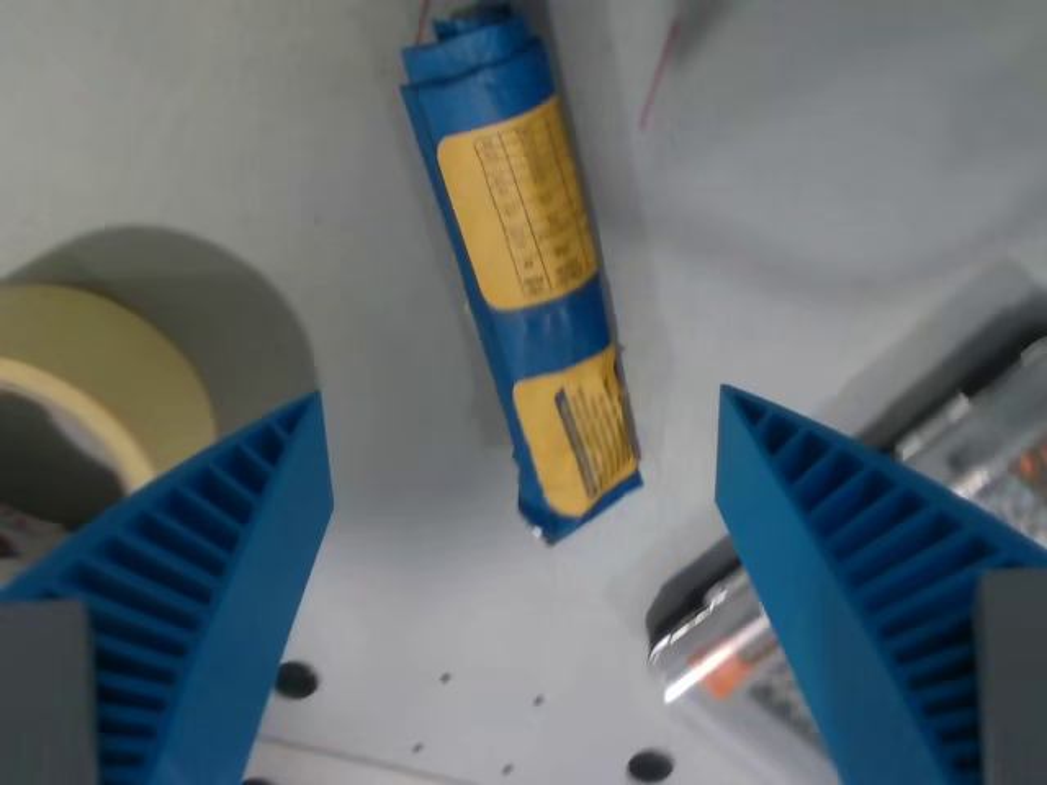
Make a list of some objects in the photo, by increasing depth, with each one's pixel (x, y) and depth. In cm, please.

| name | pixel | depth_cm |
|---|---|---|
| blue wrapped tube | [480, 100] | 24.4 |
| beige masking tape roll | [90, 360] | 26.9 |
| clear plastic case | [725, 668] | 33.7 |

